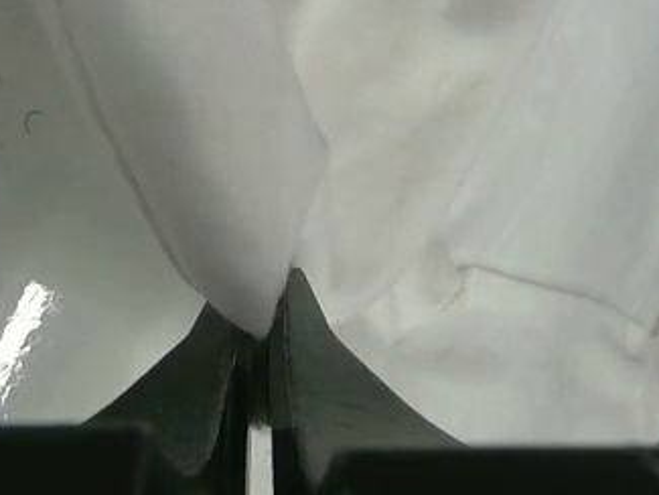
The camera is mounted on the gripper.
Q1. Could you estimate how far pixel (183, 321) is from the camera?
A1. Around 195mm.

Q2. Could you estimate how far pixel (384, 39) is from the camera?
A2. Around 223mm.

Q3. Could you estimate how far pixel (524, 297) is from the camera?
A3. Around 349mm.

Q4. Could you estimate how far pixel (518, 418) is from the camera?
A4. Around 363mm.

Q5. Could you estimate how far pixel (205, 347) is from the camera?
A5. Around 101mm.

